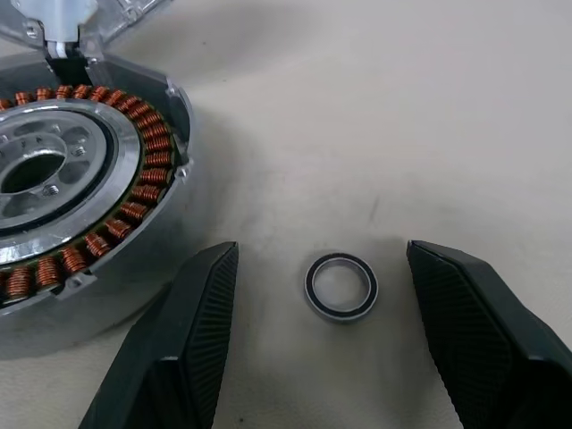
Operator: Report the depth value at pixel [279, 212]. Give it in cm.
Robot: I'd estimate 11.6 centimeters.
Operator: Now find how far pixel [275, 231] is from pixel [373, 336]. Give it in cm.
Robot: I'd say 4.2 centimeters.
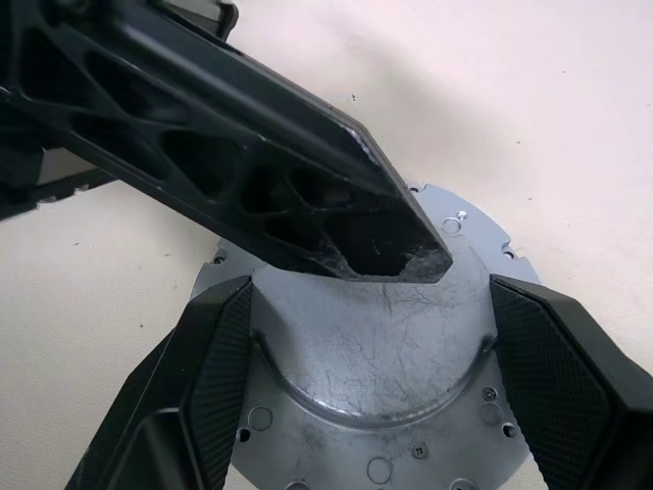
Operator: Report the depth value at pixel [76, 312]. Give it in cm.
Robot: I'd estimate 13.4 centimeters.
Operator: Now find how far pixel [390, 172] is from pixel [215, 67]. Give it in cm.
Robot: I'd say 3.1 centimeters.
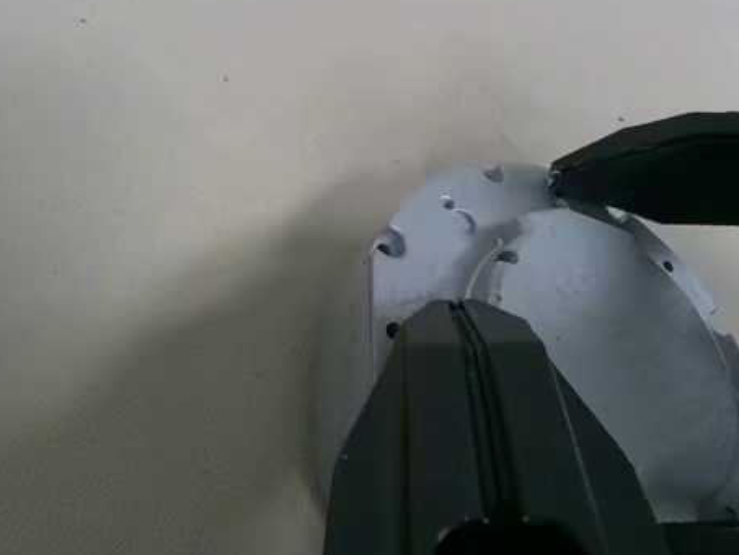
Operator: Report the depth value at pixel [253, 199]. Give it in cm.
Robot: I'd estimate 14.2 centimeters.
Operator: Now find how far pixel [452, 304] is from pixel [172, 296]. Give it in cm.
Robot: I'd say 5.4 centimeters.
